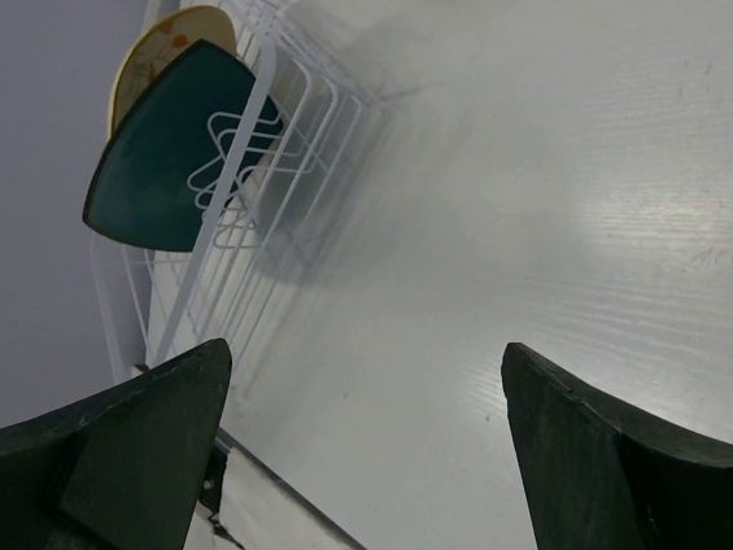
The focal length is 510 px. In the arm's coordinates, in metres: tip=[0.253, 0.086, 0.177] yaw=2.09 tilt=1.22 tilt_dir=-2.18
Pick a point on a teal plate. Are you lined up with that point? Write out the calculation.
Teal plate: at (140, 203)
Going straight down, the gripper lands at: (622, 353)
Offset right in the picture ~ -0.342 m
Offset up in the picture ~ 0.130 m
Picture right, in the arm's axes = (cos(yaw), sin(yaw)) = (cos(2.09), sin(2.09)) = (-0.496, 0.868)
Picture up, in the arm's axes = (-sin(yaw), cos(yaw)) = (-0.868, -0.496)
Move = offset right * picture right + offset up * picture up = -0.342 * (-0.496, 0.868) + 0.130 * (-0.868, -0.496) = (0.057, -0.361) m
New position = tip + move = (0.253, 0.086) + (0.057, -0.361) = (0.310, -0.275) m
Length of the move = sqrt(0.057**2 + (-0.361)**2) = 0.365 m
Lined up (within 0.02 m)? 0.365 >= 0.02, so no
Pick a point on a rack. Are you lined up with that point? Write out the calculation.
Rack: at (249, 251)
Going straight down, the gripper lands at: (622, 353)
Offset right in the picture ~ -0.402 m
Offset up in the picture ~ 0.115 m
Picture right, in the arm's axes = (cos(yaw), sin(yaw)) = (cos(2.09), sin(2.09)) = (-0.496, 0.868)
Picture up, in the arm's axes = (-sin(yaw), cos(yaw)) = (-0.868, -0.496)
Move = offset right * picture right + offset up * picture up = -0.402 * (-0.496, 0.868) + 0.115 * (-0.868, -0.496) = (0.100, -0.406) m
New position = tip + move = (0.253, 0.086) + (0.100, -0.406) = (0.353, -0.320) m
Length of the move = sqrt(0.100**2 + (-0.406)**2) = 0.418 m
Lined up (within 0.02 m)? 0.418 >= 0.02, so no
